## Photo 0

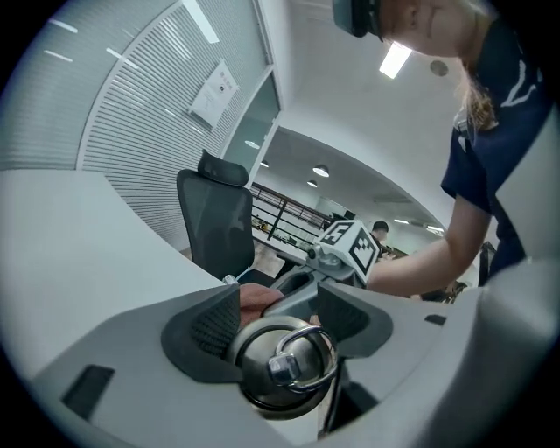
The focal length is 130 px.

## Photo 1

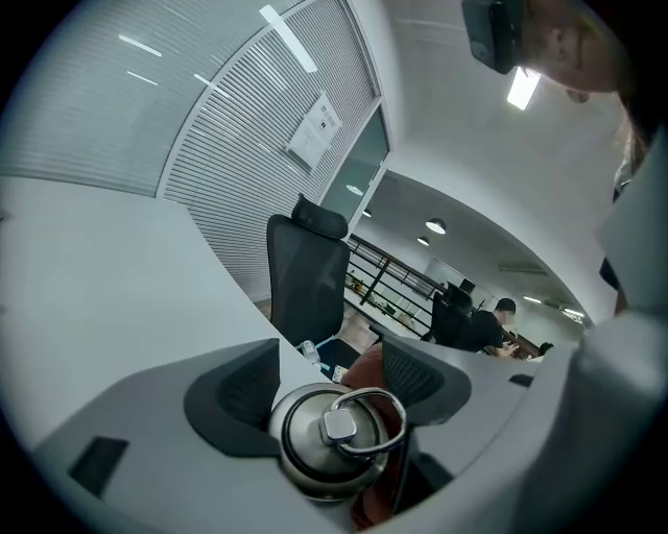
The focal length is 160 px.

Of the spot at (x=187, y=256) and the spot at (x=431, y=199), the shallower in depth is the spot at (x=187, y=256).
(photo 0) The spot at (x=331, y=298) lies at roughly 7.3 centimetres from the camera.
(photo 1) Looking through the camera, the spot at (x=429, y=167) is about 188.2 centimetres away.
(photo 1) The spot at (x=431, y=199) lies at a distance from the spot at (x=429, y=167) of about 210.3 centimetres.
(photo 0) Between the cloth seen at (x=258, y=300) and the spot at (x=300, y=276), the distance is 8.6 centimetres.
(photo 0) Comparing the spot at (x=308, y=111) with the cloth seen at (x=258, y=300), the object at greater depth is the spot at (x=308, y=111).
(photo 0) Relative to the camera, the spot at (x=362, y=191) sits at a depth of 411.4 centimetres.
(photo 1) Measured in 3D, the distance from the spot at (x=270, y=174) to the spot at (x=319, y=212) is 43.7 centimetres.
